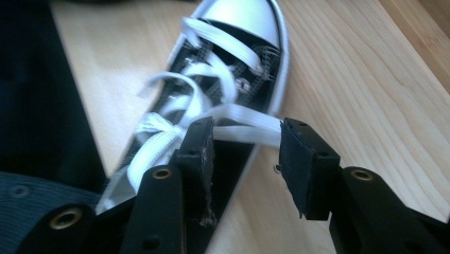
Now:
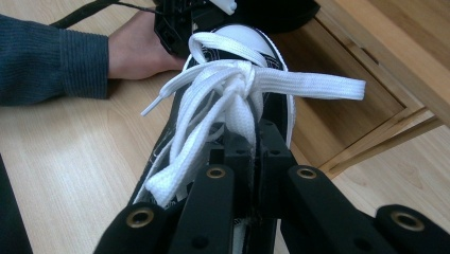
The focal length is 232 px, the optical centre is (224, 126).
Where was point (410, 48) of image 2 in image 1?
out of view
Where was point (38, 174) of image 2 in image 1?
[112, 91]
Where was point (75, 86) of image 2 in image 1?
out of view
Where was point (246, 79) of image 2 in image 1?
moved
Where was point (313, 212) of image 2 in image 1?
on the gripper
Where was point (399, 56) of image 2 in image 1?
out of view
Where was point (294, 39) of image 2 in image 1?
out of view
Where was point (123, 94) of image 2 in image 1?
out of view
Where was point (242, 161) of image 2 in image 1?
on the gripper
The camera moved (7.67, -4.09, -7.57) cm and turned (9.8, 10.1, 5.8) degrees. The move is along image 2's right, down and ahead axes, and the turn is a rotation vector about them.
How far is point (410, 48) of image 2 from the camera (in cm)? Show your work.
Same point in image 1: out of view, so can't triangulate
Estimated depth ≈ 12.9 cm
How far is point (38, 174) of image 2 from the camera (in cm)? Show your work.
Same point in image 1: (112, 91)
Lens distortion: small
Corrected for the turn = (112, 91) rotated by (-9.8, -10.1, -5.8) degrees = (56, 144)
Parallax in y = 144 − 174 = -30 px
Pixels from centre = 144 − 126 = 18 px
Depth = (focal length × move down − pixels from centre × move ahead) ÷ parallax = (232 × (-4.09) − 18 × (-7.57)) ÷ (-30) = (-948.88 − (-136.26)) ÷ (-30) = -812.62 ÷ (-30) = 27.1 cm
